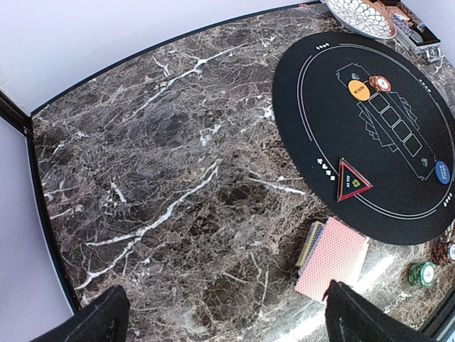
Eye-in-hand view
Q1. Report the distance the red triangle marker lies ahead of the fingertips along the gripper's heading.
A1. 9.5 inches

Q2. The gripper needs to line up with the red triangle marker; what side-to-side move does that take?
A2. Right by 7.8 inches

